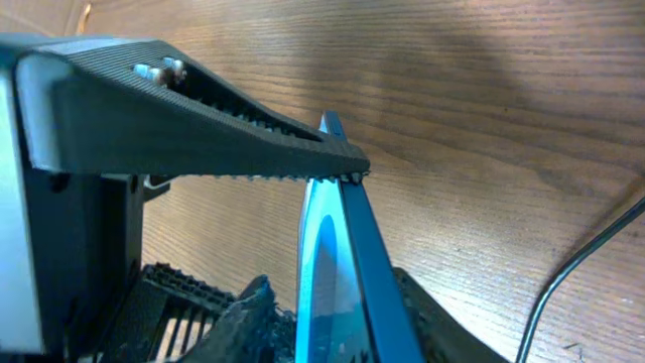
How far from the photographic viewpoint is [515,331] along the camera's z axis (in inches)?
7.69

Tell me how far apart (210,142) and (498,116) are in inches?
8.37

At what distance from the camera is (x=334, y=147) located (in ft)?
0.32

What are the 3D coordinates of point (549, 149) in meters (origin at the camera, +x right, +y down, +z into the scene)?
(0.145, -0.019, 0.204)

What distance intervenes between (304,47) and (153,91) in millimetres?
282

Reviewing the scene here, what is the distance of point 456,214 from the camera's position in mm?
225

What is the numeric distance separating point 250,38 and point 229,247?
232 millimetres

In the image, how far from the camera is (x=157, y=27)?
1.580 ft

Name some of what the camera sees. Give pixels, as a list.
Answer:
- phone [338, 267]

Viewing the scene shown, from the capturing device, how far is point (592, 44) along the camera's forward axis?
0.667ft

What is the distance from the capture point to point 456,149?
23.3 cm

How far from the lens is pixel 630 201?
0.592ft

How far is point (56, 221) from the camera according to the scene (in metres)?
0.07

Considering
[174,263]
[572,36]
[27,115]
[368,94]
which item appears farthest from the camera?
[174,263]

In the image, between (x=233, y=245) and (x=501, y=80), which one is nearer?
(x=501, y=80)

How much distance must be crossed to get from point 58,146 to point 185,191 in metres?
0.34

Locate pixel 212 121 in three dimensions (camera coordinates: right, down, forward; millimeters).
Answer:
(-24, -13, 72)

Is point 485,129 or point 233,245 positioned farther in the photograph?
point 233,245
